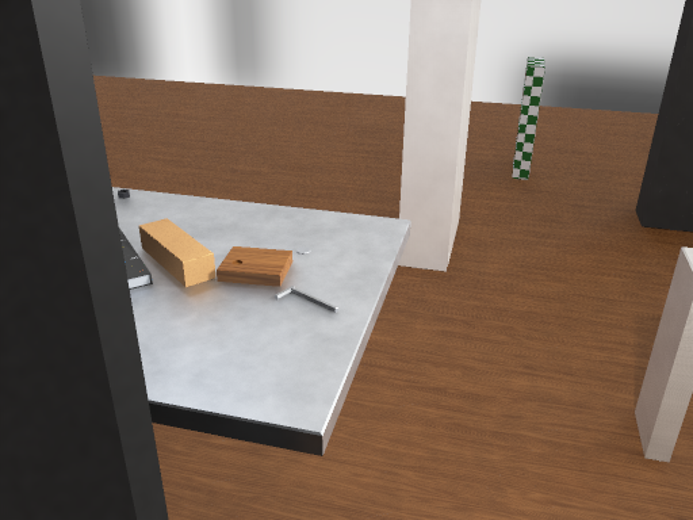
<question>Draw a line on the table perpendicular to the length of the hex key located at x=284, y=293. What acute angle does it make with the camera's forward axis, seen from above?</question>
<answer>40 degrees</answer>
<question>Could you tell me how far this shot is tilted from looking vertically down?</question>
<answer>63 degrees</answer>
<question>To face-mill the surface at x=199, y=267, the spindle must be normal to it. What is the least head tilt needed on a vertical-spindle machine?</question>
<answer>90 degrees</answer>
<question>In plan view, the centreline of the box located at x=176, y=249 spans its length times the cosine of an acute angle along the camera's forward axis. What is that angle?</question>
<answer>39 degrees</answer>
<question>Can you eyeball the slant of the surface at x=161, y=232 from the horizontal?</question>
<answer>1 degree</answer>
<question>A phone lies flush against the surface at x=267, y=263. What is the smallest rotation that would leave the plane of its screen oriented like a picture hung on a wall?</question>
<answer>90 degrees</answer>
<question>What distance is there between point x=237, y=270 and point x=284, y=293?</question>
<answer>3 in</answer>
